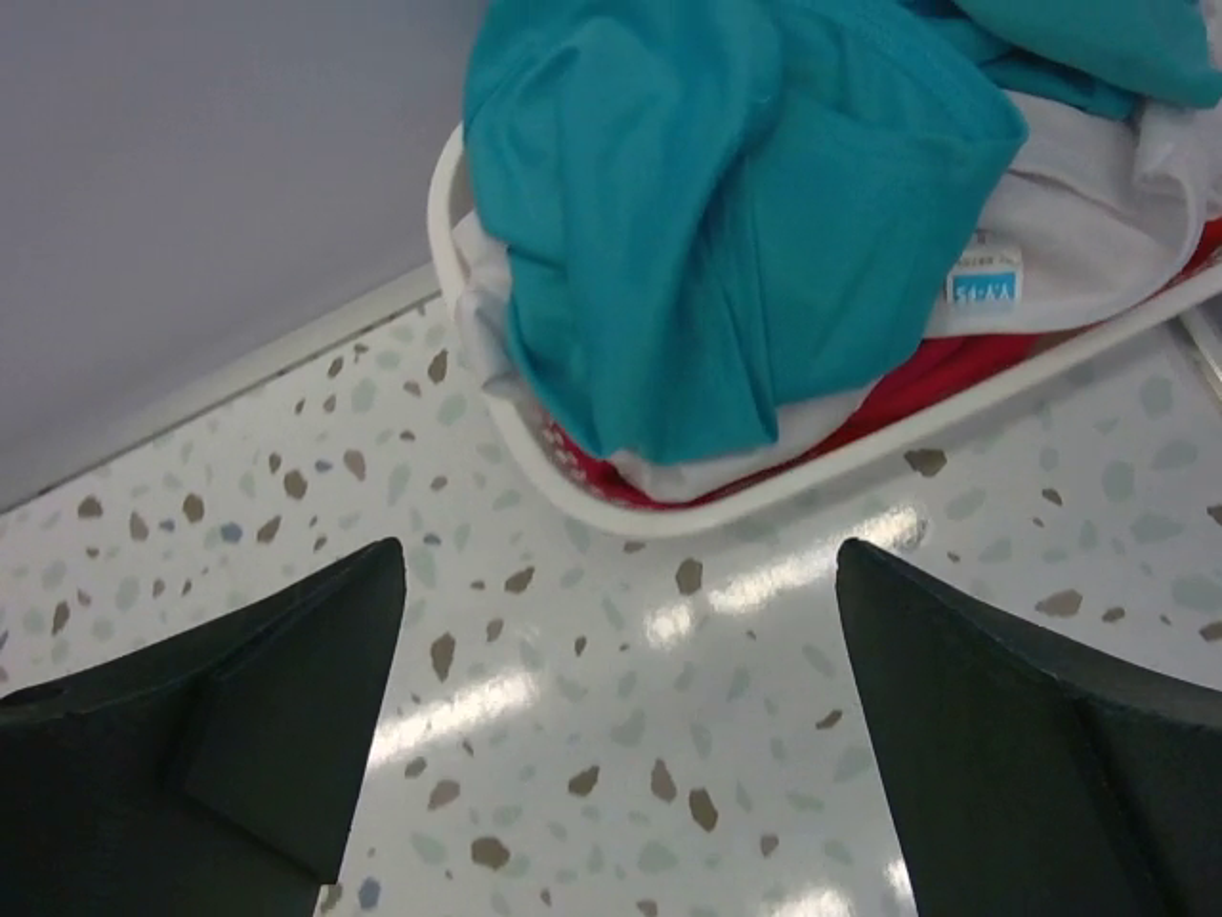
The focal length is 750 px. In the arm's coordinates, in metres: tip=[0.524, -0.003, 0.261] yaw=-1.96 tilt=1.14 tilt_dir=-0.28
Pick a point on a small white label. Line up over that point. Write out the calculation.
Small white label: pixel (986, 276)
Going straight down, the gripper lands at: (732, 622)
Offset right in the picture ~ 0.105 m
Offset up in the picture ~ 0.113 m
Picture right, in the arm's axes = (cos(yaw), sin(yaw)) = (cos(-1.96), sin(-1.96)) = (-0.379, -0.925)
Picture up, in the arm's axes = (-sin(yaw), cos(yaw)) = (0.925, -0.379)
Move = offset right * picture right + offset up * picture up = 0.105 * (-0.379, -0.925) + 0.113 * (0.925, -0.379) = (0.065, -0.140) m
New position = tip + move = (0.524, -0.003) + (0.065, -0.140) = (0.589, -0.143) m
Length of the move = sqrt(0.065**2 + (-0.140)**2) = 0.154 m
Lined up to begin with (within 0.02 m)? 0.154 >= 0.02, so no
